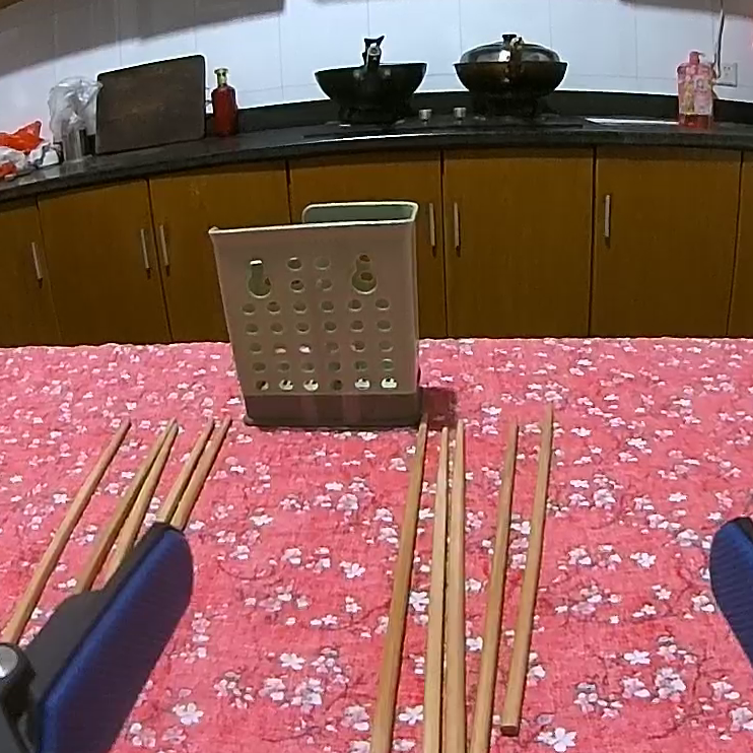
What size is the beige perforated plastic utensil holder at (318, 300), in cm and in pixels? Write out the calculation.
Actual size ≈ 15.9 cm
Opposite edges: (313, 205), (316, 425)
Apparent size = sqrt((316 - 313)^2 + (425 - 205)^2) = 220 px
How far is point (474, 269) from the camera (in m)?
1.585
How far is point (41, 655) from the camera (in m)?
0.067
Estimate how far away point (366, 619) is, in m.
0.269
